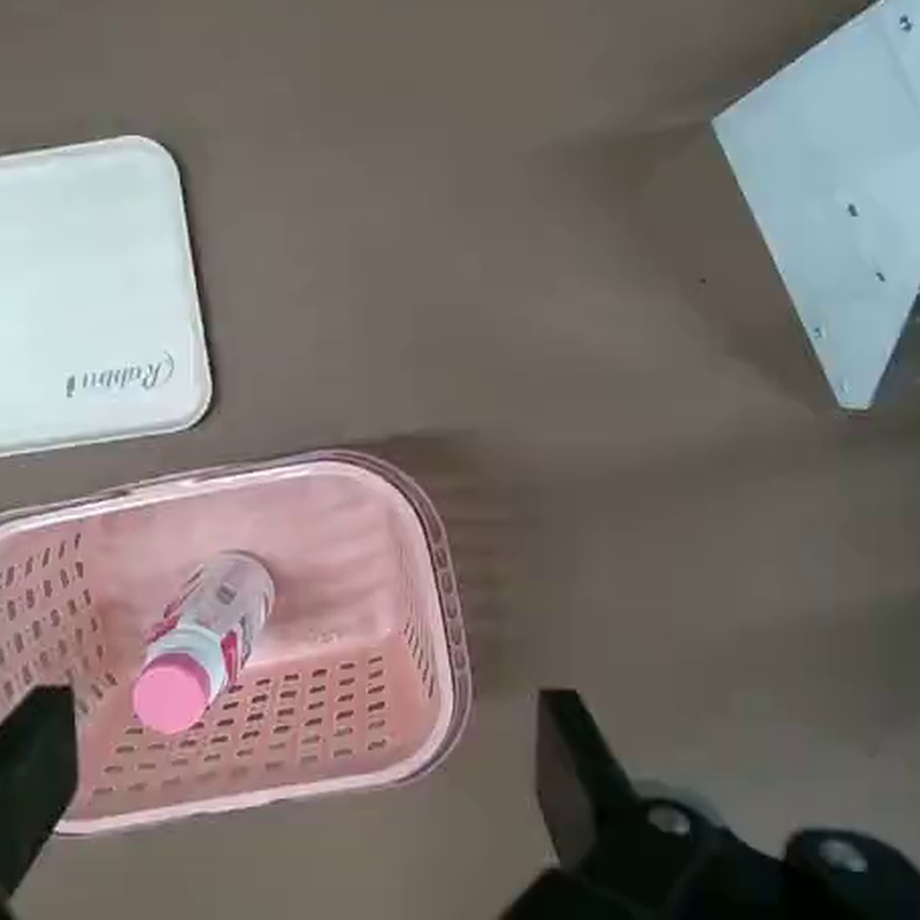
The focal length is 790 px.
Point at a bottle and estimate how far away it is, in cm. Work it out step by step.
Position in the image: (199, 646)
Opposite edges: (162, 620), (242, 664)
Size in pixels = √((242 - 162)² + (664 - 620)²) = 91 px
Real size ≈ 5.5 cm
Depth = focal length × real size / size in pixels = 790 × 5.5 / 91 = 47.7 cm
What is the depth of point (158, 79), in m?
0.582
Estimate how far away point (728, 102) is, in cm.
57.4
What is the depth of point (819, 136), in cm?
47.1
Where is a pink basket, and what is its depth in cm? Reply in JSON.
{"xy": [352, 698], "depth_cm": 54.5}
